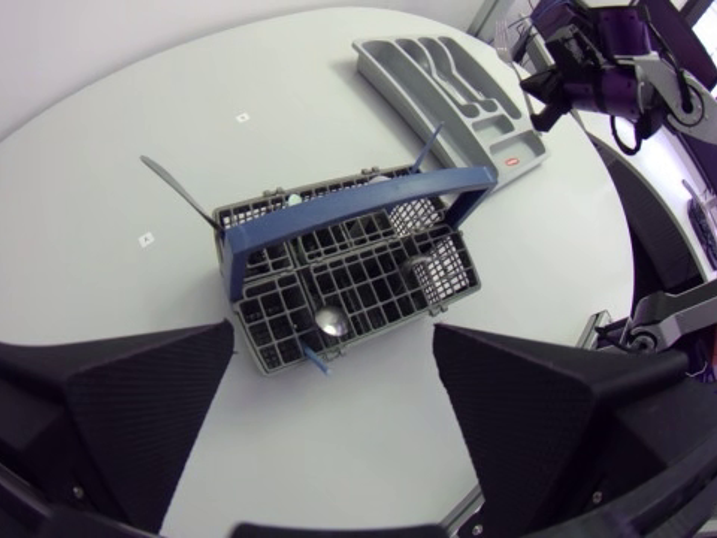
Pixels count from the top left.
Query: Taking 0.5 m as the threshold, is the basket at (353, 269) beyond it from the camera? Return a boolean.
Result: false
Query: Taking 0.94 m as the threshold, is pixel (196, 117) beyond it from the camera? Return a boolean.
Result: false
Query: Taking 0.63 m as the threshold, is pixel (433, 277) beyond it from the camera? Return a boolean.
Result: false
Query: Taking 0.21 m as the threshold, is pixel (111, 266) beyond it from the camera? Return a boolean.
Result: true
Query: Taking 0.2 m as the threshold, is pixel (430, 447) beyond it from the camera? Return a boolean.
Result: true
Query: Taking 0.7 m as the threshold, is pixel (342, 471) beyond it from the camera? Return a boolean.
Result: false
